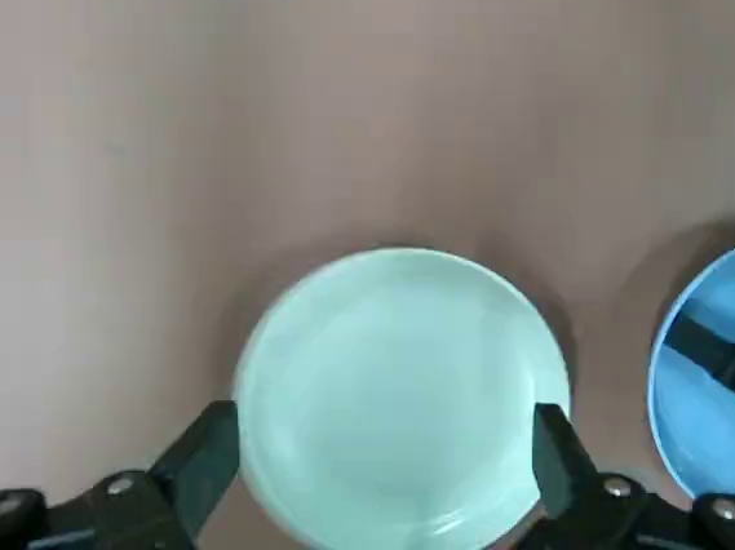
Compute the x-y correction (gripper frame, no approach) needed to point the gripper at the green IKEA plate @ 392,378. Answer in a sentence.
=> Aligning the claw with the green IKEA plate @ 392,378 in the gripper's own frame takes 1.0 centimeters left and 5.5 centimeters down.
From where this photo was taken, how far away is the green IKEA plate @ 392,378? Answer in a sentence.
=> Relative to the camera, the green IKEA plate @ 392,378 sits at a depth of 32.3 centimeters.
